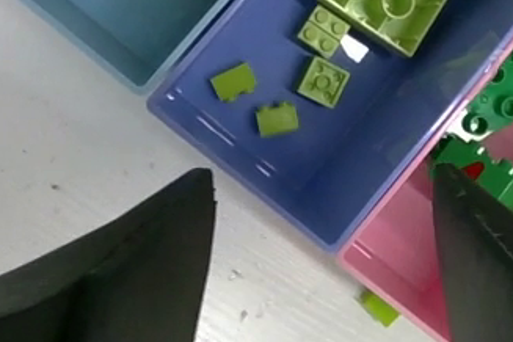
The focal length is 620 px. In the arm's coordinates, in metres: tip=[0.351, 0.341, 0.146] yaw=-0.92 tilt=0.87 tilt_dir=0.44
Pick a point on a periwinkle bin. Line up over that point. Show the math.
Periwinkle bin: pixel (322, 176)
Going straight down, the gripper lands at: (272, 139)
Offset right in the picture ≈ 0.018 m
Offset up in the picture ≈ -0.015 m
Picture right, in the arm's axes = (cos(yaw), sin(yaw)) = (cos(-0.92), sin(-0.92)) = (0.606, -0.796)
Picture up, in the arm's axes = (-sin(yaw), cos(yaw)) = (0.796, 0.606)
Move = offset right × picture right + offset up × picture up = 0.018 × (0.606, -0.796) + (-0.015) × (0.796, 0.606) = (-0.001, -0.023) m
Goal = tip + move = (0.351, 0.341) + (-0.001, -0.023) = (0.350, 0.318) m
Length of the move = √((-0.001)² + (-0.023)²) = 0.023 m
Lined up already (within 0.02 m)? 0.023 ≥ 0.02, so no
